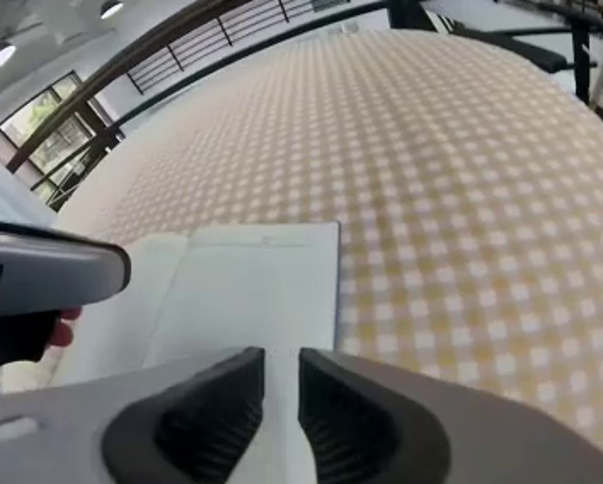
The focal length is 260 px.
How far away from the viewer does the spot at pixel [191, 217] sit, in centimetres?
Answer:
roughly 31 cm
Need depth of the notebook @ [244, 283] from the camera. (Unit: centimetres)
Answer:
roughly 22 cm
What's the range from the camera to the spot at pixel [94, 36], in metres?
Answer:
roughly 4.51 m
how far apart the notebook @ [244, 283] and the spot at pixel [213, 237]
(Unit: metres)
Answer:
roughly 0.07 m
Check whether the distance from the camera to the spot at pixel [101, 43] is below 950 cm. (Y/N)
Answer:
Y
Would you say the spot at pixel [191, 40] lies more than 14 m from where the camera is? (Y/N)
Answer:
N
